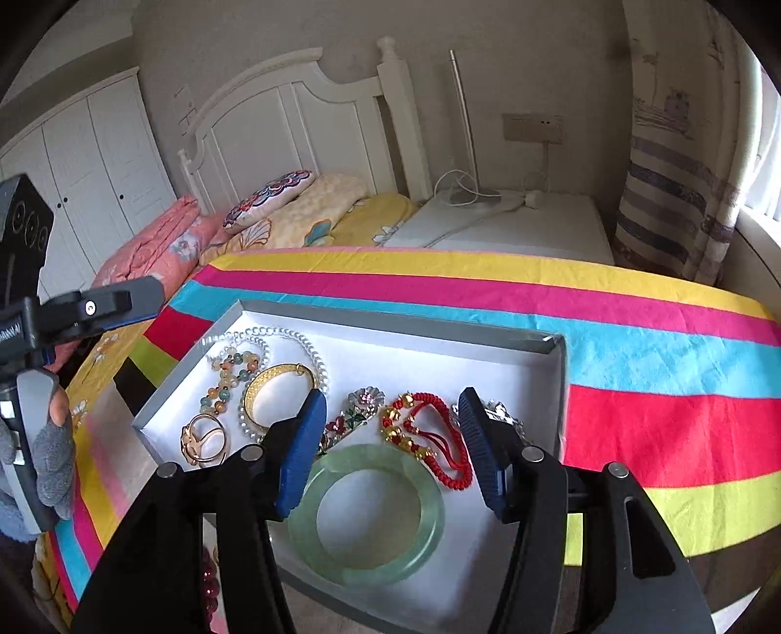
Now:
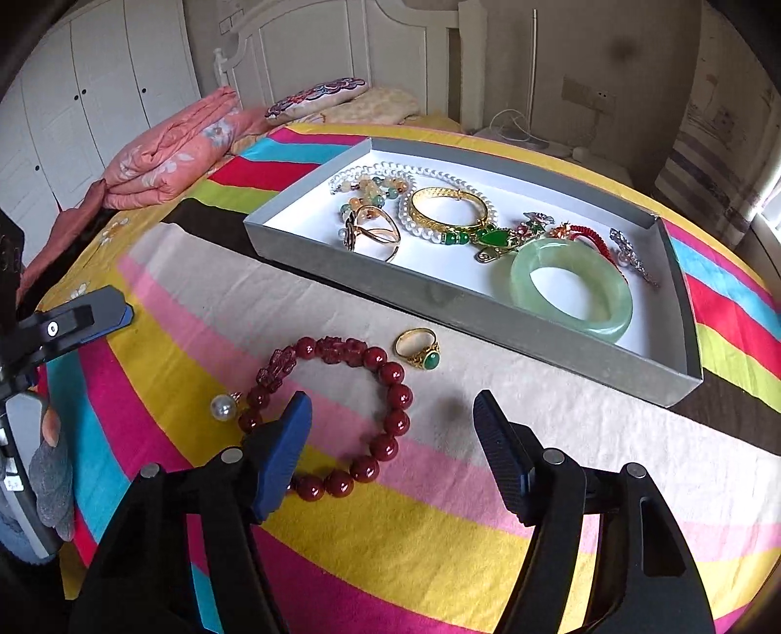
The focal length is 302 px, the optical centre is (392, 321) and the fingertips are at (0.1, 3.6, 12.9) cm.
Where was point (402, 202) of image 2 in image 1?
[245, 390]
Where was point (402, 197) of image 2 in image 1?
[248, 382]
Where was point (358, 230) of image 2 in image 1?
[192, 439]
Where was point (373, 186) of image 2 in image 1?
[226, 372]
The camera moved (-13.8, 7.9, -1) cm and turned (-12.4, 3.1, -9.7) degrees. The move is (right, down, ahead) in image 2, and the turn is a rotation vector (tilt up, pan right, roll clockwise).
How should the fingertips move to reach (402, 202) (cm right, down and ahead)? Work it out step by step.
Match in image 1: (245, 390)
Lens distortion: too large to triangulate
Estimated depth ~ 21.8 cm
Right of the camera ~ 0.7 cm
Down from the camera ~ -9.1 cm
From the fingertips = (right, down, depth) - fingertips = (0.7, -9.1, 21.8) - (0.1, 3.6, 12.9) = (0.6, -12.7, 8.9) cm
Between the fingers? no
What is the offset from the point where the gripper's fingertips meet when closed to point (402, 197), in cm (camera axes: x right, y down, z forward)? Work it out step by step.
Match in image 1: (248, 382)
Lens distortion: too large to triangulate
Estimated depth ~ 22.2 cm
Right of the camera ~ 0.8 cm
Down from the camera ~ -9.7 cm
From the fingertips = (right, down, depth) - fingertips = (0.8, -9.7, 22.2) - (0.1, 3.6, 12.9) = (0.7, -13.3, 9.3) cm
Between the fingers? no
